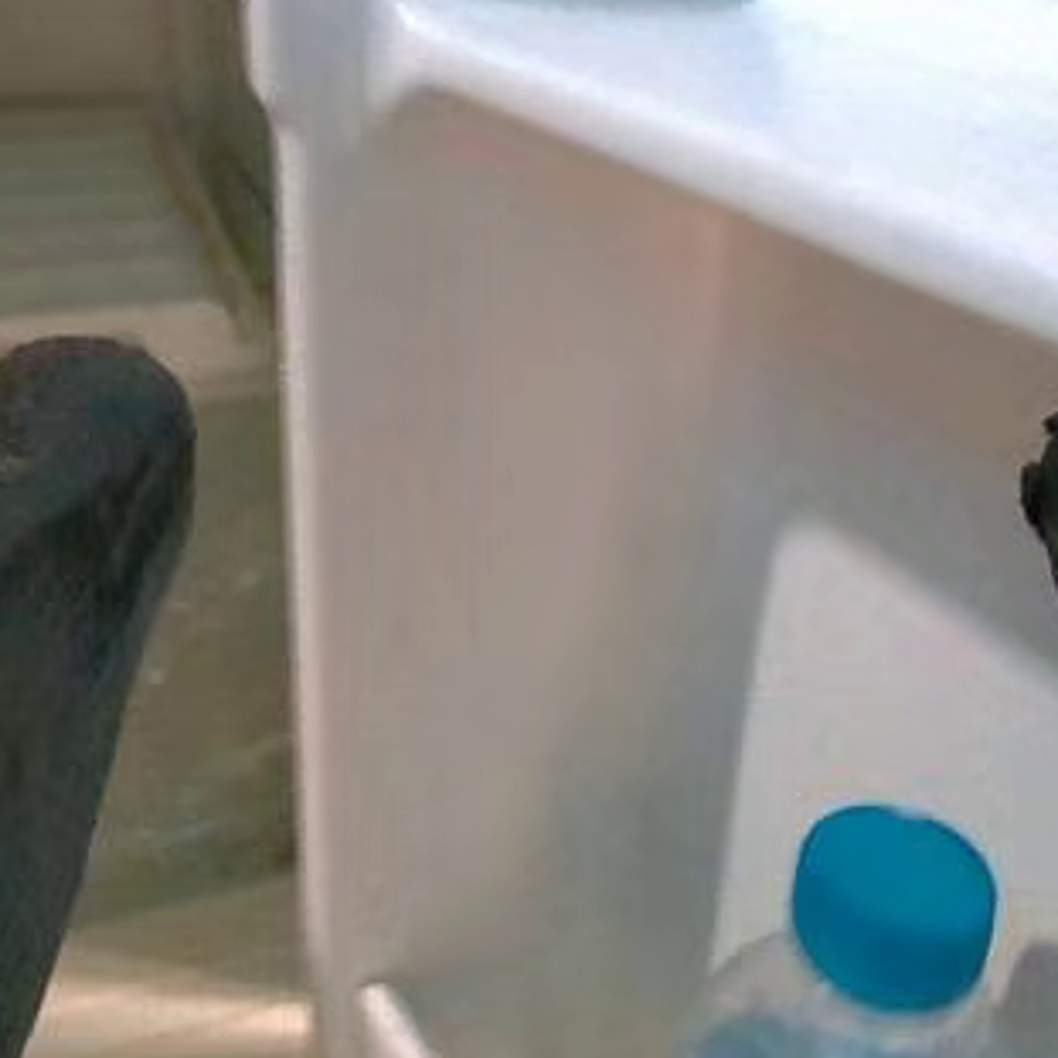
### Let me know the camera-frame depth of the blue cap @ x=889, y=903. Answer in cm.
20 centimetres.

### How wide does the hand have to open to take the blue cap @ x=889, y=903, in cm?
3 centimetres.

